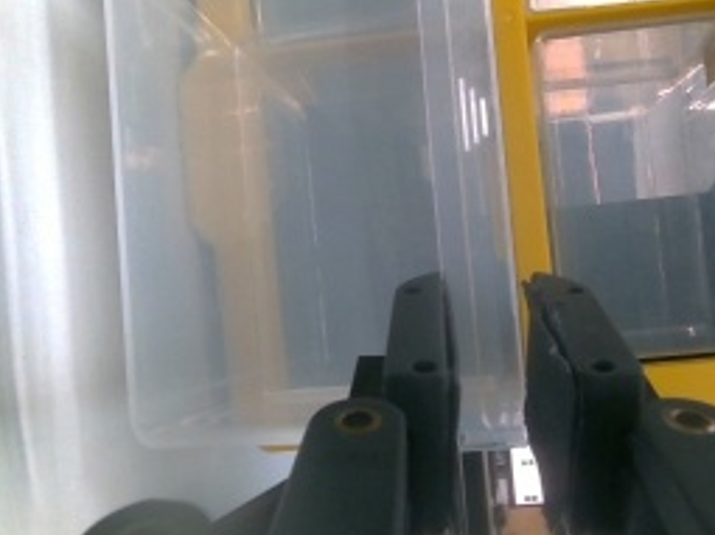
<question>From the camera's point of view, is point (379,407) more than 15 centimetres away?</question>
<answer>No.</answer>
<question>From the camera's point of view, is point (323,466) more than 9 centimetres away?</question>
<answer>No.</answer>
<question>From the camera's point of view, is point (88,161) more than 40 centimetres away?</question>
<answer>No.</answer>
<question>From the camera's point of view, is point (9,348) more than 23 centimetres away?</question>
<answer>No.</answer>
